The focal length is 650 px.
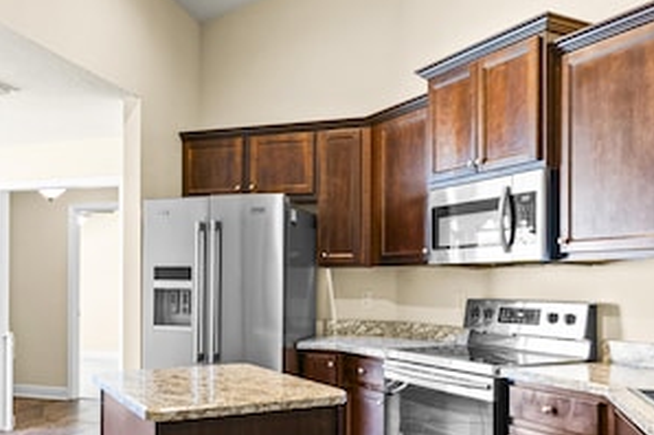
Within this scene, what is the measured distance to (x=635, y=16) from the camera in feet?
8.84

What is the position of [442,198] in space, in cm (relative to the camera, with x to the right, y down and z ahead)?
(59, -9, 353)

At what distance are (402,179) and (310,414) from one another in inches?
87.5

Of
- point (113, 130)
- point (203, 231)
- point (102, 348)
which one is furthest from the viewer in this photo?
point (102, 348)

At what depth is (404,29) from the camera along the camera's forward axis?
4.54 metres

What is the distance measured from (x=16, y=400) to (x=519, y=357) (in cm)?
549

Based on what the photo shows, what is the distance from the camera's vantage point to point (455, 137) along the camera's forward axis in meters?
3.45

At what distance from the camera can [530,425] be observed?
260 cm

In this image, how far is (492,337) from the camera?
11.8ft

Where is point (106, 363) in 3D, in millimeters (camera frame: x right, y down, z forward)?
(-2588, 1712, 7228)

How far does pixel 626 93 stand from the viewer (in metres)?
2.71

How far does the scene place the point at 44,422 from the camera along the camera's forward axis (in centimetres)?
549

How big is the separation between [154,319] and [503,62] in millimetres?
2469

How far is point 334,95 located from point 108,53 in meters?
1.61

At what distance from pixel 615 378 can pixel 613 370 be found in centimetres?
27

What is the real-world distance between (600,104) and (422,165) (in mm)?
1248

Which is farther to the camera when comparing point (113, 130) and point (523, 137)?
point (113, 130)

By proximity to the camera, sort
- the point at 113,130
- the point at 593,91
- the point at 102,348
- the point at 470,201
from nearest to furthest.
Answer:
1. the point at 593,91
2. the point at 470,201
3. the point at 113,130
4. the point at 102,348

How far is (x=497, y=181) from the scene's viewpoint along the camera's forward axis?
3.20 metres

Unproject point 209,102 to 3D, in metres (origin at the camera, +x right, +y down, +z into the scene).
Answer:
(-0.93, -0.88, 5.08)

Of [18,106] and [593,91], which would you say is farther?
[18,106]

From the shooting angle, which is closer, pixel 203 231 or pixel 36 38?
pixel 36 38

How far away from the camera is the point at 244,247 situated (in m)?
3.88
